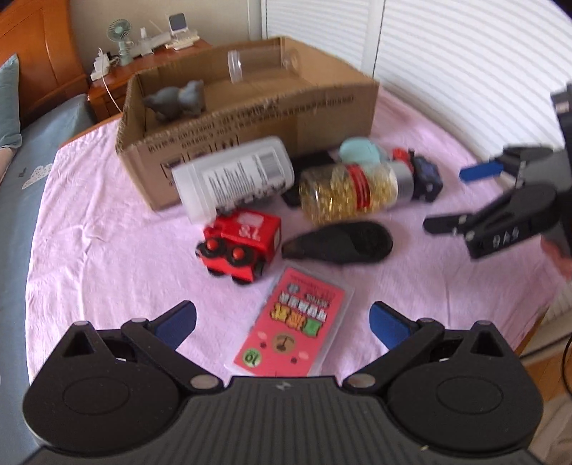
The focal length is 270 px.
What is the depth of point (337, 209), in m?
0.19
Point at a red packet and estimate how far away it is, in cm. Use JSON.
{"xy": [289, 341], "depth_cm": 15.7}
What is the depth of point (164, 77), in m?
0.32
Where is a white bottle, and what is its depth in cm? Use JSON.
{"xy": [215, 183], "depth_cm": 17.1}
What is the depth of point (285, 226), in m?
0.22
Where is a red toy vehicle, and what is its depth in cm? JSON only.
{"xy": [243, 241], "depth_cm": 17.9}
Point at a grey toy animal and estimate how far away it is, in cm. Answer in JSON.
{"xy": [169, 104], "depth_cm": 26.7}
